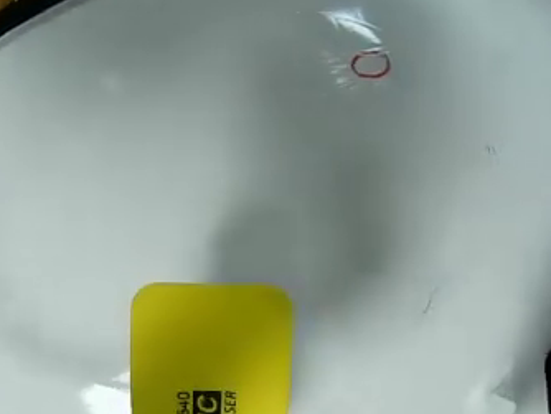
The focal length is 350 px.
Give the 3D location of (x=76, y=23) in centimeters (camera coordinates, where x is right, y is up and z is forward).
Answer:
(-13.7, 15.0, 20.8)

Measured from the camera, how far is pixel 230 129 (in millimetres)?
203

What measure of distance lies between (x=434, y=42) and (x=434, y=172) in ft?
0.40

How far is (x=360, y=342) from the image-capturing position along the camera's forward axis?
7.50 inches

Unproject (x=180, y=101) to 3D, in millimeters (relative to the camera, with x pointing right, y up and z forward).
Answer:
(-55, 67, 203)

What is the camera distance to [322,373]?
184 millimetres

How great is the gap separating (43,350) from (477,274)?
0.949 ft

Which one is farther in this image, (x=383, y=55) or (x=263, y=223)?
(x=383, y=55)

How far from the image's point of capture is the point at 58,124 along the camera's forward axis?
19.0 centimetres

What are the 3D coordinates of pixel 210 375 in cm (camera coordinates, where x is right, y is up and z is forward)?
(-1.6, -4.4, 8.2)

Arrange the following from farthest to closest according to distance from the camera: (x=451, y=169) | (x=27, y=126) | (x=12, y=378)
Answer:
(x=451, y=169) > (x=27, y=126) > (x=12, y=378)

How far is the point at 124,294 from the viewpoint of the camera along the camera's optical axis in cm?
17.6

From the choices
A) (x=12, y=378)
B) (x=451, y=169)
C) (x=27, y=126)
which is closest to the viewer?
(x=12, y=378)

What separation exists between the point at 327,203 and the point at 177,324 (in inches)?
5.31

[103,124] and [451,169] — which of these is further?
[451,169]

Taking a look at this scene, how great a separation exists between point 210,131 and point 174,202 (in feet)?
0.16

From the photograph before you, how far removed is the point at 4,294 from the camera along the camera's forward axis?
6.42 inches

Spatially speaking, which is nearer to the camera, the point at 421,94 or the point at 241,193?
the point at 241,193

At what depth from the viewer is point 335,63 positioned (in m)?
0.23

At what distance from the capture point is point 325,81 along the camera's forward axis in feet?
0.72

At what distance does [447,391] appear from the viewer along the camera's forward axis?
0.19 m

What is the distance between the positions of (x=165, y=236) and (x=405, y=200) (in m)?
0.15

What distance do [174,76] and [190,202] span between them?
8.5 cm
